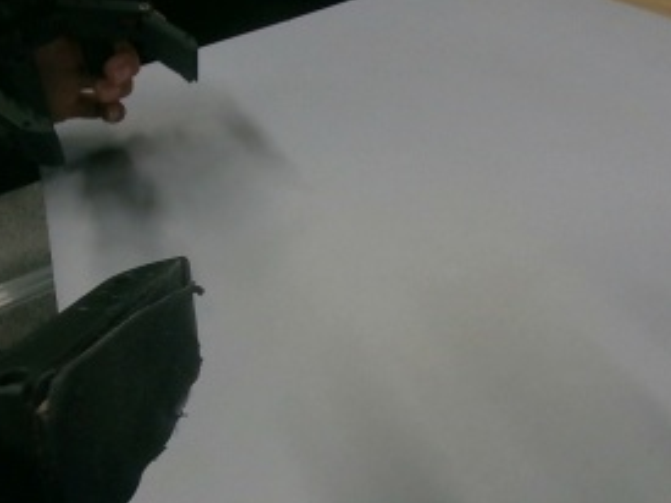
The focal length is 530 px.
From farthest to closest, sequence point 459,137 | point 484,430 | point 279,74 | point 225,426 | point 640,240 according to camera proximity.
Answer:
point 279,74 → point 459,137 → point 640,240 → point 225,426 → point 484,430

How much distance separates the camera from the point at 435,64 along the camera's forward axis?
0.429 metres

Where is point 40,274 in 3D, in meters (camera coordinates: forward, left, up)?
(1.412, 0.727, -0.057)

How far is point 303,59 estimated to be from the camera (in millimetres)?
477

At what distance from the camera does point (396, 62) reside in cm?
44.4

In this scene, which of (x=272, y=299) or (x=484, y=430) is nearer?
(x=484, y=430)

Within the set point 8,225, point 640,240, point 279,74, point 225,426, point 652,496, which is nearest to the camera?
point 652,496

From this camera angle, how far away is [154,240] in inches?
13.11

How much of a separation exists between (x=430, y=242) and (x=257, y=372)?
11.1 centimetres

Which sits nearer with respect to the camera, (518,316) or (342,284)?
(518,316)

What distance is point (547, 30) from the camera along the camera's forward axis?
0.436 meters

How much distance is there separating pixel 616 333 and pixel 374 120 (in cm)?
22.9

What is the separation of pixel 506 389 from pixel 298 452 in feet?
0.291

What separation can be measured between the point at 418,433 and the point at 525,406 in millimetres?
45

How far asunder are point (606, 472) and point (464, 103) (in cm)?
27.1

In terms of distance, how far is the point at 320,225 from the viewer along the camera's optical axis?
31.3 centimetres

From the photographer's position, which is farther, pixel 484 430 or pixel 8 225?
pixel 8 225

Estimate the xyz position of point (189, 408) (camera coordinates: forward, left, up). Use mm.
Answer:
(243, 63, -69)

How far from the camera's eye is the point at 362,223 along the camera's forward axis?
0.307 m

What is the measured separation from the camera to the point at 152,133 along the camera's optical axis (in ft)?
1.408

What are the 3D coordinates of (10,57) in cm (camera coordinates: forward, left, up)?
(29.1, 16.4, 9.9)

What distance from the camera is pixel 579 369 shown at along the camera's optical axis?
21.4 centimetres
